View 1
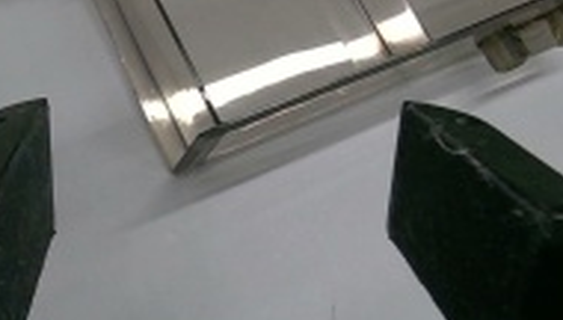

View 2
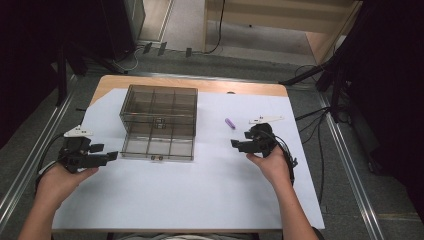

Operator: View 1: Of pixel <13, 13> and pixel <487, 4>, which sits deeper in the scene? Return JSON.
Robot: {"answer": "pixel <487, 4>"}
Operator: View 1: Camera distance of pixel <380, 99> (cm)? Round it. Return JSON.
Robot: {"answer_cm": 20}
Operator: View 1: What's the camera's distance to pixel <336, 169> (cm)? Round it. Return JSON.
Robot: {"answer_cm": 19}
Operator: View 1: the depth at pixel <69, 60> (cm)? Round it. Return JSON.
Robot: {"answer_cm": 17}
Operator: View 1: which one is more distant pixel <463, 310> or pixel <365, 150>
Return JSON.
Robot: {"answer": "pixel <365, 150>"}
